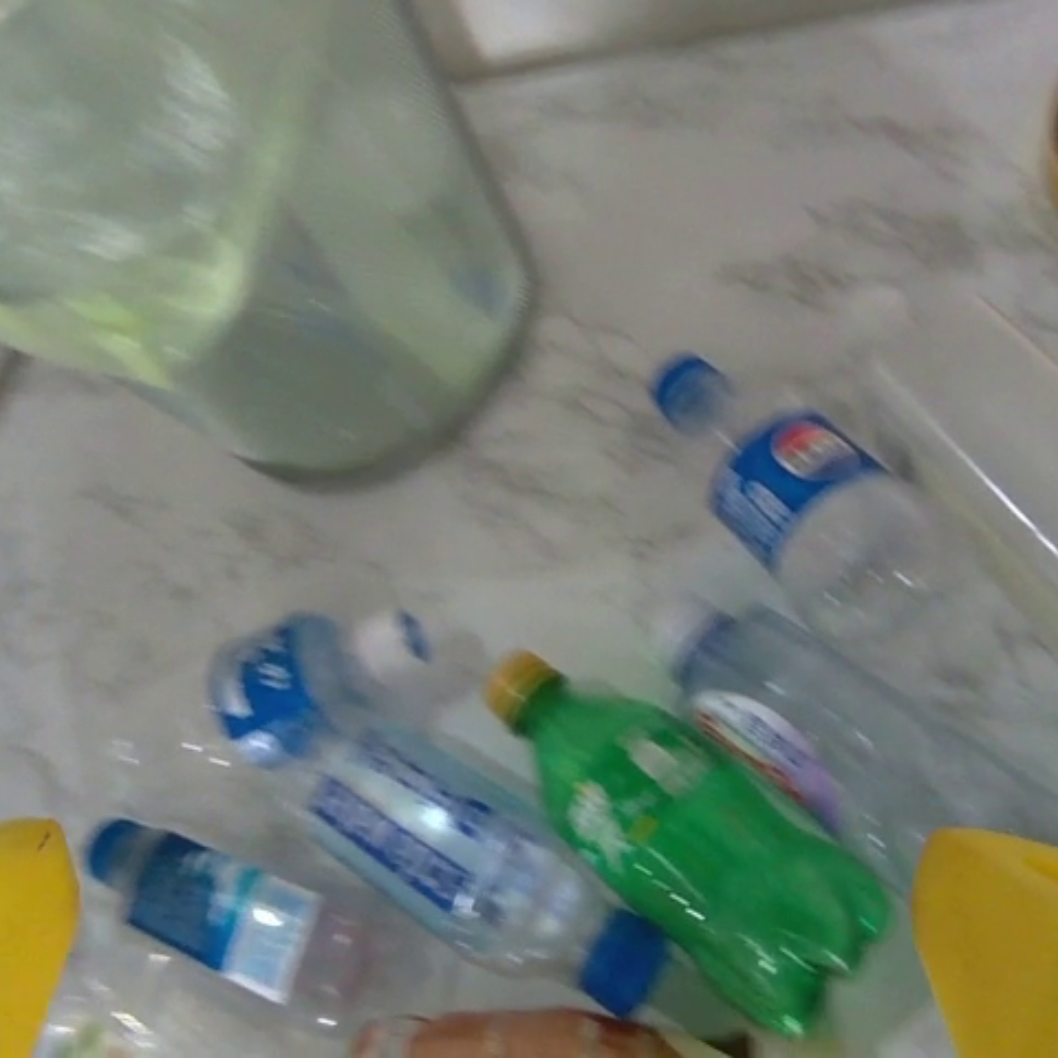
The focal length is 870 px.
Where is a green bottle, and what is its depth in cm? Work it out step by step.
Position in the image: (697, 843)
Opposite edges: (496, 670), (842, 974)
Size in pixels = sqrt((842 - 496)^2 + (974 - 670)^2) = 461 px
Real size ≈ 15.8 cm
Depth = focal length * real size / size in pixels = 870 * 15.8 / 461 = 29.8 cm
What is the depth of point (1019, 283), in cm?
36.7
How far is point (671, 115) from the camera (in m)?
0.49
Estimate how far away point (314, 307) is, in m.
0.36
